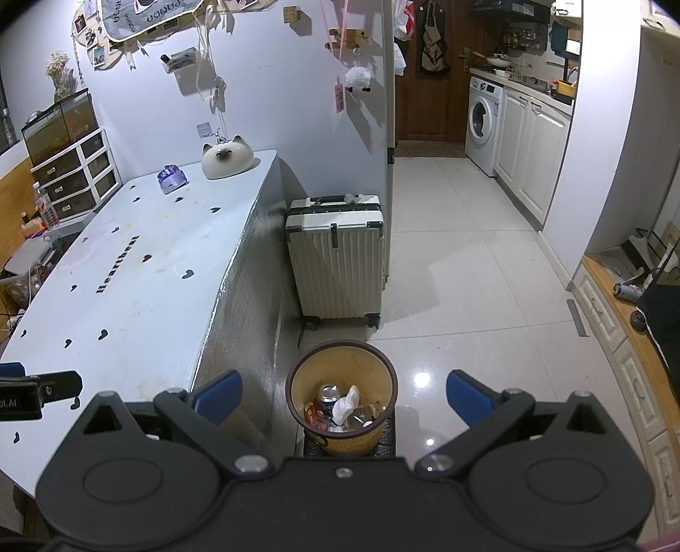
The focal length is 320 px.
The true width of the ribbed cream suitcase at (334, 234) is 13.4 inches.
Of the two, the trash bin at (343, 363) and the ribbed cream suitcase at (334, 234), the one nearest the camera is the trash bin.
